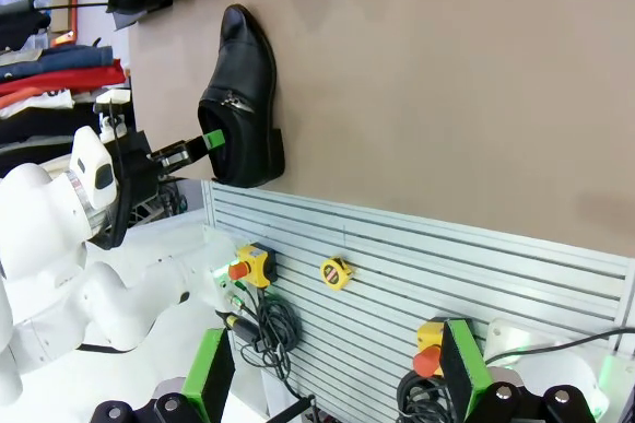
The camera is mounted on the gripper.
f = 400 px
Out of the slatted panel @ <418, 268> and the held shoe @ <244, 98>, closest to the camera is the held shoe.
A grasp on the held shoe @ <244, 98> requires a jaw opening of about 10.3cm.
